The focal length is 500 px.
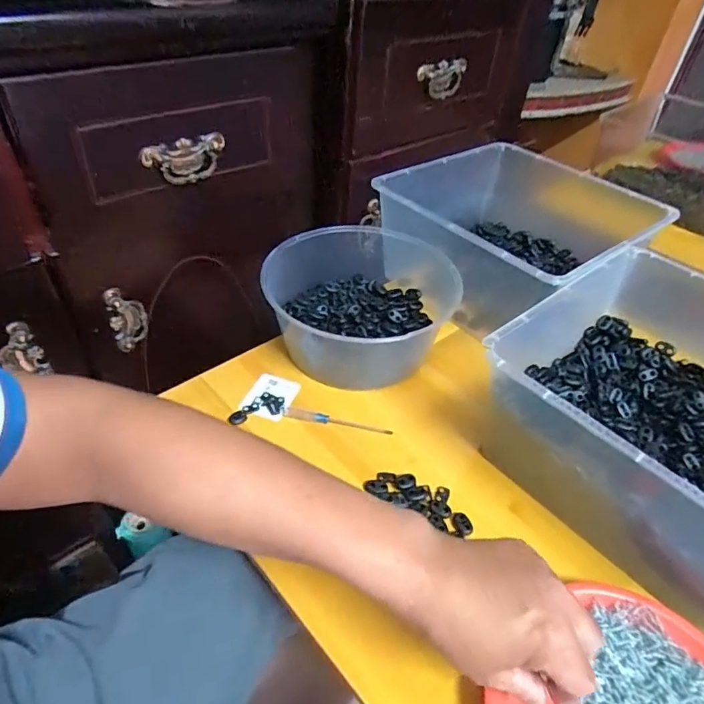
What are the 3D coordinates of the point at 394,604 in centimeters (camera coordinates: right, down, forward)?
(2.6, 15.2, 30.2)

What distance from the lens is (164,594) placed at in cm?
45.2

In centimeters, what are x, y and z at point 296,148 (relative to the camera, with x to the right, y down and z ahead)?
(-6.7, -24.7, 60.8)

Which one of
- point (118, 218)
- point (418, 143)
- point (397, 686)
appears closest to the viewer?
point (397, 686)

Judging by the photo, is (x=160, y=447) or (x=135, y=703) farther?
(x=135, y=703)

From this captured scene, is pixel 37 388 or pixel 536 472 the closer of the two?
pixel 37 388

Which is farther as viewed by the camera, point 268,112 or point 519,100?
point 519,100

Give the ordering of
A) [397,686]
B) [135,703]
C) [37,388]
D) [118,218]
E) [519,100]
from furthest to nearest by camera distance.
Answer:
[519,100], [118,218], [135,703], [397,686], [37,388]

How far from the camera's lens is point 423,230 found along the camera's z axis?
652 mm

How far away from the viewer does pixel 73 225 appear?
0.51 meters

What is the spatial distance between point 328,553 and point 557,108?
1.42 meters

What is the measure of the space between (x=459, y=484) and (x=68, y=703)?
376mm

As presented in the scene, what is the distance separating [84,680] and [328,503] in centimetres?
28.5

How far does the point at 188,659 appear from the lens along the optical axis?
0.44 m

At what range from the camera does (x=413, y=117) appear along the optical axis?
65.9cm

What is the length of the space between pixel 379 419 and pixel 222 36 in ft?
1.36

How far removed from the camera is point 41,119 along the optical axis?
1.417 ft

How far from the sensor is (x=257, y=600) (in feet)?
1.53

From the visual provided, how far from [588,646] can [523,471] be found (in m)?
0.21

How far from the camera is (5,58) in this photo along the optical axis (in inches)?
15.10

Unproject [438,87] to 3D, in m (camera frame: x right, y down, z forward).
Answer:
(0.113, -0.344, 0.652)

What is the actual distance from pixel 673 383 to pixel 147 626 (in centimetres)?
59.8

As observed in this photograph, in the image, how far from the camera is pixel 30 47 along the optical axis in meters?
0.38
